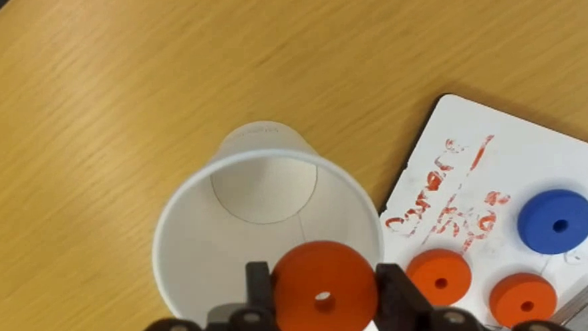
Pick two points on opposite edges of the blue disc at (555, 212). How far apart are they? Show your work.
True size ≈ 3.7 cm
Opposite edges: (555, 189), (555, 254)
Size in the image = 254 - 189 = 65 px
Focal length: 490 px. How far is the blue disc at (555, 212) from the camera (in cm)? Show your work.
Distance from the camera = focal length × true size / size in the image = 490 × 3.7 / 65 = 27.9 cm
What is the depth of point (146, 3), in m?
0.251
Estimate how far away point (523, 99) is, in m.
0.261
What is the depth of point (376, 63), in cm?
25.7
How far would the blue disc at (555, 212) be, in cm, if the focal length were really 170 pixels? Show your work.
Distance from the camera = focal length × true size / size in the image = 170 × 3.7 / 65 = 9.7 cm
